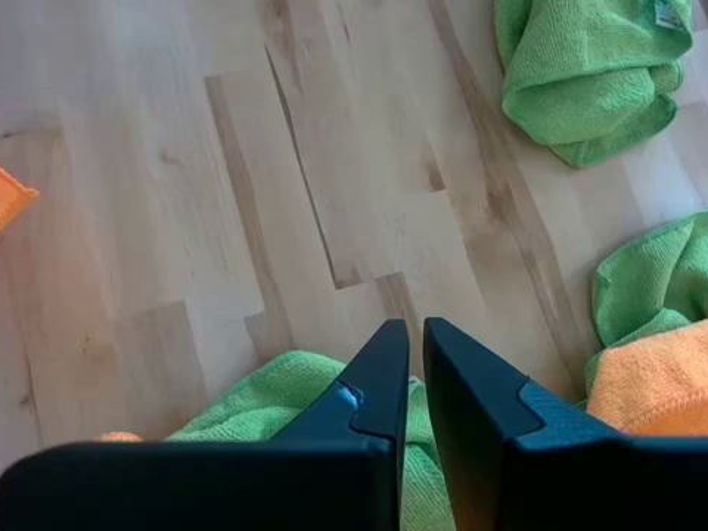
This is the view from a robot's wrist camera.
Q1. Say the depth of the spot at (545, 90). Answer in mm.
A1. Maybe 294 mm.

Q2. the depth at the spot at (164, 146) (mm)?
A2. Approximately 300 mm.

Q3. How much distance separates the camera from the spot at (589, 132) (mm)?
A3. Its depth is about 298 mm.

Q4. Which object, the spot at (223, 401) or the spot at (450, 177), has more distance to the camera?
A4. The spot at (450, 177) sits farther back.

